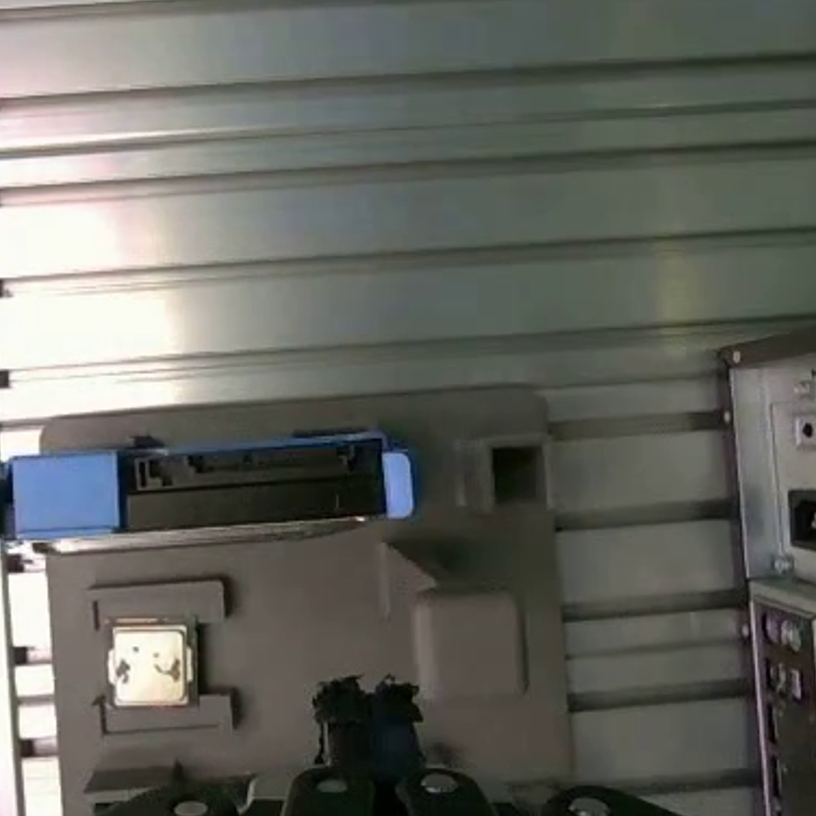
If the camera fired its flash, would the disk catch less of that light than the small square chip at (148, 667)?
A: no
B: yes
A
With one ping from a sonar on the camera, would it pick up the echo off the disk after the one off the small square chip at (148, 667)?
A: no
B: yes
A
